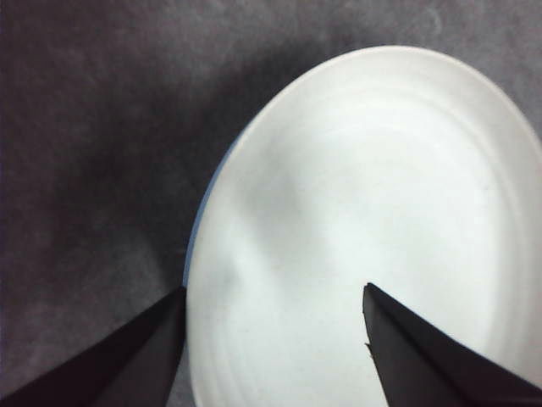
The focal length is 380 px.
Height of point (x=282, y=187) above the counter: 2.5 centimetres
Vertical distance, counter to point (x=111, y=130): 0.0 centimetres
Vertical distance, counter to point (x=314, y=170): 2.3 centimetres
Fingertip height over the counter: 5.0 centimetres
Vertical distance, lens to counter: 16.5 centimetres
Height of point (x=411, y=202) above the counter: 1.7 centimetres
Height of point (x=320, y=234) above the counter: 2.0 centimetres
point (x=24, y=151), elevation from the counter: 0.0 centimetres
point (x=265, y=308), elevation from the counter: 2.2 centimetres
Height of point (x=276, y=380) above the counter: 2.1 centimetres
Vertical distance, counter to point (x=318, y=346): 1.9 centimetres
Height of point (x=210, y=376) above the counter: 3.4 centimetres
